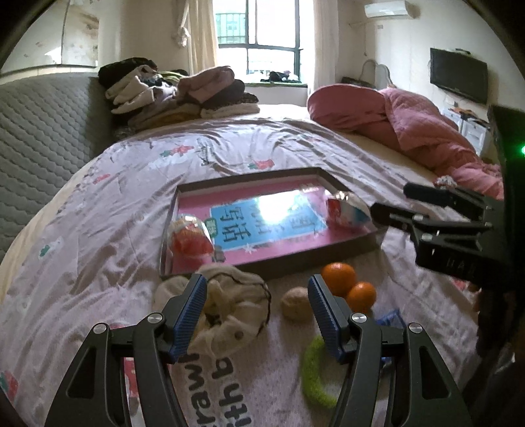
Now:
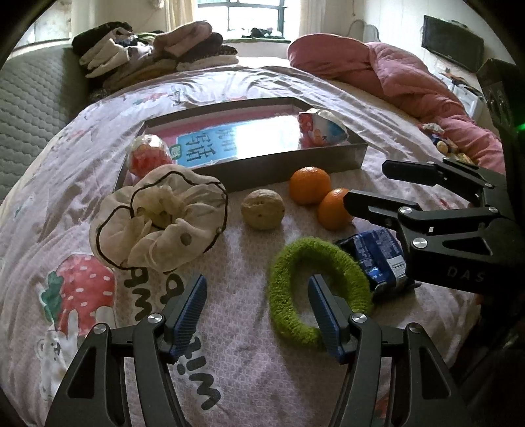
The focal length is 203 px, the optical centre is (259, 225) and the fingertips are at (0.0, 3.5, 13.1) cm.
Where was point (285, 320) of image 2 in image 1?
[315, 393]
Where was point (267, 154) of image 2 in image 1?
[302, 251]
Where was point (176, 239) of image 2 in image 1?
[231, 335]
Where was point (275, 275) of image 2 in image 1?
[308, 360]
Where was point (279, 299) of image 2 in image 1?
[310, 378]
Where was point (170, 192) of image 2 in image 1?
[220, 290]
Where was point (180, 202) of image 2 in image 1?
[229, 299]
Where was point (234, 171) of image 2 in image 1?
[272, 264]
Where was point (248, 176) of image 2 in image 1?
[284, 267]
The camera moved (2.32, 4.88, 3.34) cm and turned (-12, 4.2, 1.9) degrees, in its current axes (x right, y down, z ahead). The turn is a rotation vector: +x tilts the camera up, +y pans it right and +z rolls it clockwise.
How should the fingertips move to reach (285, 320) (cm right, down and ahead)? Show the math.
Same point in image 1: (315, 393)
Lens distortion: too large to triangulate
Depth ~ 11.2 cm
Right of the camera ~ 1.6 cm
Down from the camera ~ 5.7 cm
Offset = (right, down, depth) - fingertips = (1.6, 5.7, 11.2) - (0.0, 3.5, 13.1) = (1.6, 2.2, -1.9) cm
Is that point where the fingertips would close? maybe
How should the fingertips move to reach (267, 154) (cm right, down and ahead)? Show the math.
Same point in image 1: (302, 251)
Lens distortion: small
Corrected for the turn = (302, 251) rotated by (12, -4.2, -1.9) degrees = (287, 207)
Shift in y = 207 - 154 = 53 px
Pixels from centre = 207 - 225 = -18 px
Depth = (focal length * move down - pixels from centre * move ahead) / shift = (203 * 4.88 - (-18) * 3.34) / 53 = (990.64 - (-60.12)) / 53 = 1050.76 / 53 = 19.8 cm
Right of the camera ~ 0.9 cm
Down from the camera ~ -7.2 cm
Offset = (right, down, depth) - fingertips = (0.9, -7.2, 19.8) - (0.0, 3.5, 13.1) = (0.9, -10.7, 6.7) cm
Is that point where the fingertips would close? no
